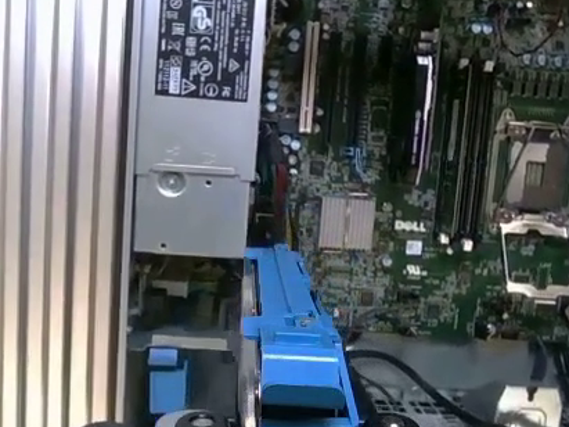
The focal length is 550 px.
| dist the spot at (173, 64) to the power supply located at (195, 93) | 1.9 centimeters |
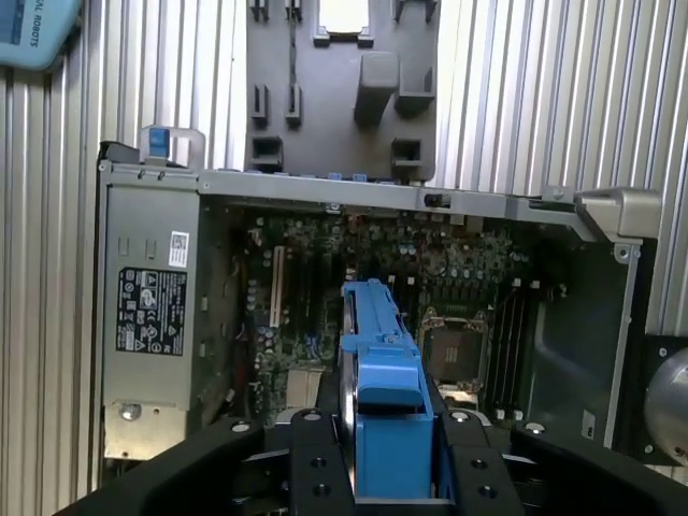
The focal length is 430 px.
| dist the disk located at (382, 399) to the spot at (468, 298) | 37.0 centimeters |
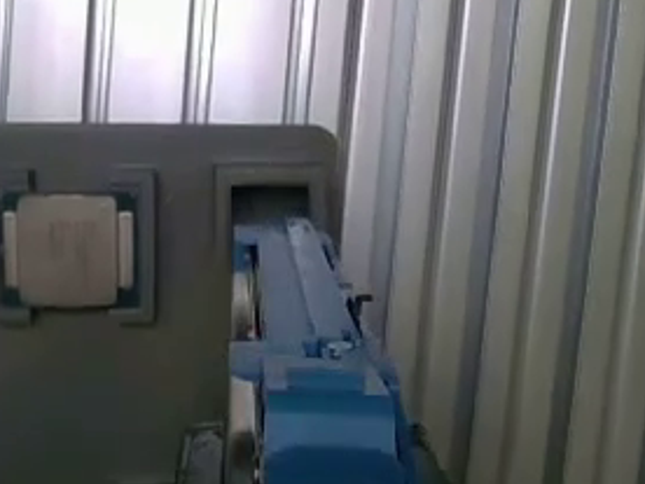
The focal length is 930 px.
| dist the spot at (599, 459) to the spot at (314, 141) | 17.6 centimeters |
